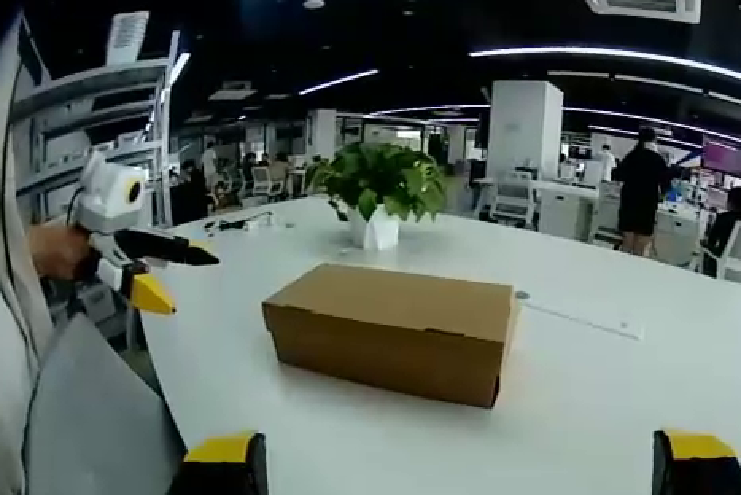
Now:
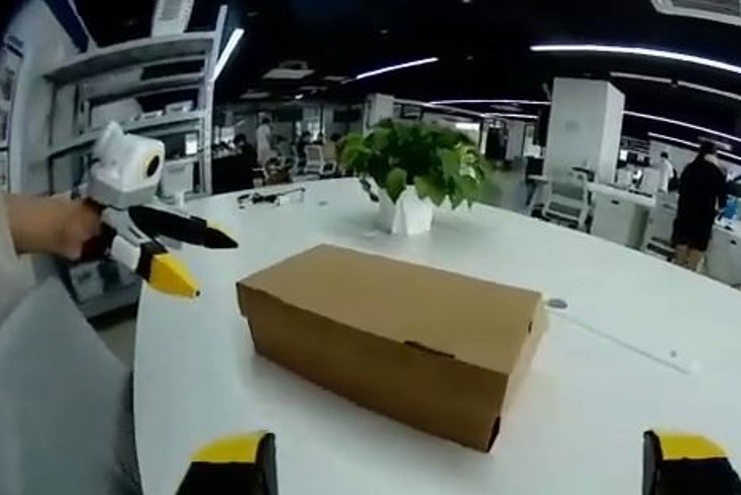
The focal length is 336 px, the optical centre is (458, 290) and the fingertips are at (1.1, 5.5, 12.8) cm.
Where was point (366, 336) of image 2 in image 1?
[391, 330]
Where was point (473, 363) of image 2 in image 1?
[480, 338]
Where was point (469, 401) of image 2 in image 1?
[473, 369]
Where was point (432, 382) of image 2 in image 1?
[443, 358]
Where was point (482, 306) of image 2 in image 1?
[472, 300]
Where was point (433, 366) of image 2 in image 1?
[444, 346]
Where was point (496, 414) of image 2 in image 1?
[496, 374]
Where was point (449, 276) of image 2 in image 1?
[439, 280]
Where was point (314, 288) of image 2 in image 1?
[333, 300]
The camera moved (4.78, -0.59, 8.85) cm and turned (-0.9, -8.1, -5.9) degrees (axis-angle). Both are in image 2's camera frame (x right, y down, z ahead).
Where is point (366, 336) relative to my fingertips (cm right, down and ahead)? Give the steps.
In image 1: (391, 330)
Lens distortion: small
Without the rotation = (391, 330) rotated by (0.9, 8.1, 5.9) degrees = (436, 319)
Disparity in x = 436 - 366 = 70 px
Pixels from centre = 436 - 458 = -22 px
Depth = (focal length * move right - pixels from centre * move ahead) / disparity = (336 * 4.78 - (-22) * 8.85) / 70 = (1606.08 - (-194.7)) / 70 = 1800.78 / 70 = 25.7 cm
Right of the camera ~ -7.3 cm
Down from the camera ~ 3.6 cm
Offset = (right, down, depth) - fingertips = (-7.3, 3.6, 25.7) - (1.1, 5.5, 12.8) = (-8.4, -1.9, 12.9) cm
Is that point where the fingertips would close? no
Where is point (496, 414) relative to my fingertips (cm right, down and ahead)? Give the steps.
In image 1: (496, 374)
Lens distortion: small
Without the rotation = (496, 374) rotated by (0.9, 8.1, 5.9) degrees = (536, 376)
Disparity in x = 536 - 496 = 40 px
Pixels from centre = 536 - 458 = 78 px
Depth = (focal length * move right - pixels from centre * move ahead) / disparity = (336 * 4.78 - 78 * 8.85) / 40 = (1606.08 - 690.3) / 40 = 915.78 / 40 = 22.9 cm
Right of the camera ~ 2.8 cm
Down from the camera ~ 9.0 cm
Offset = (right, down, depth) - fingertips = (2.8, 9.0, 22.9) - (1.1, 5.5, 12.8) = (1.7, 3.5, 10.1) cm
Is that point where the fingertips would close? no
